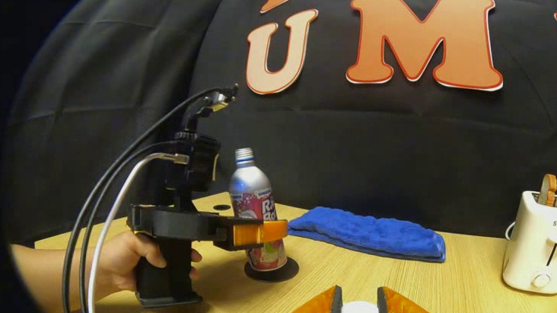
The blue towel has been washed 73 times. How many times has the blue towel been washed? The blue towel has been washed 73 times.
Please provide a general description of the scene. A hand holds a black gripper device with orange fingers and several cables beside a metallic bottle on a light wooden table. A blue towel and a white toaster holding bread are also on the table. Behind them hangs a black cloth with large orange letters.
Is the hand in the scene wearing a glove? No, it is bare.
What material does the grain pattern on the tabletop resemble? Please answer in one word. Wood
So how far away from us is the spot at (274, 57) in this picture? Reply in plain English. Approximately 79.2 cm.
Checking: how far is the toaster at (546, 251) from my camera right now? Reply in plain English. About 14.8 cm.
